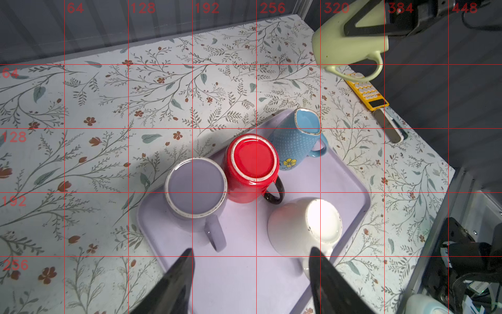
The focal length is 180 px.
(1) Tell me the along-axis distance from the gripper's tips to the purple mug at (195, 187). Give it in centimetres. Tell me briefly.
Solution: 11.8 cm.
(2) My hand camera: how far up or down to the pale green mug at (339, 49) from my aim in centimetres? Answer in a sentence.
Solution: You need 10.6 cm up.
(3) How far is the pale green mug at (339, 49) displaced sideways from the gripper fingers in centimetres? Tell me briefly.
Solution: Estimate: 14.6 cm to the right.
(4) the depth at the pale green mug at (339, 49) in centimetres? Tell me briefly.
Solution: Somewhere near 28.3 cm.
